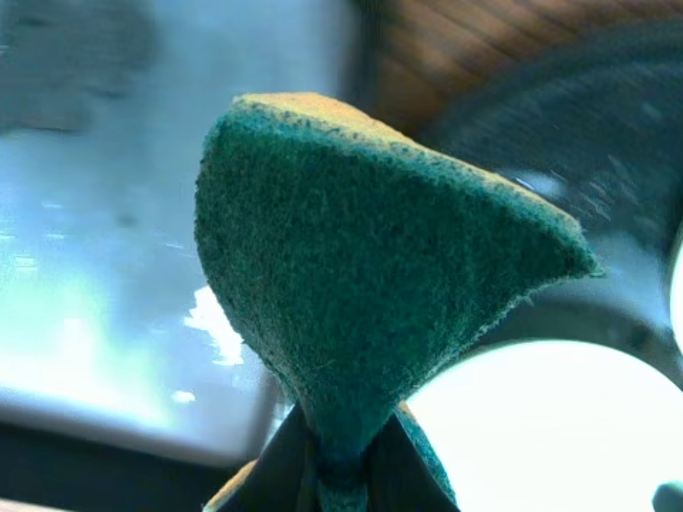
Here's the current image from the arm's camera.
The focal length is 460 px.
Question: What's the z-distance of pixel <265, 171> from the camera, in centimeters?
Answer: Around 7.3 centimeters.

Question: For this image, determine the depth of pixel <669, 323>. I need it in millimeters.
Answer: I'd say 251 millimeters.

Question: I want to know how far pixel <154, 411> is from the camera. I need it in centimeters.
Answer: Pixel <154, 411> sits about 24.9 centimeters away.

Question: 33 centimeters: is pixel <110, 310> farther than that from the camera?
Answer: No

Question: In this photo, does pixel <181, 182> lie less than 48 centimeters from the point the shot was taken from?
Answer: Yes

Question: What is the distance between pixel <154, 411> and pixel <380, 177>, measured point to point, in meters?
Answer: Best guess: 0.231 meters.

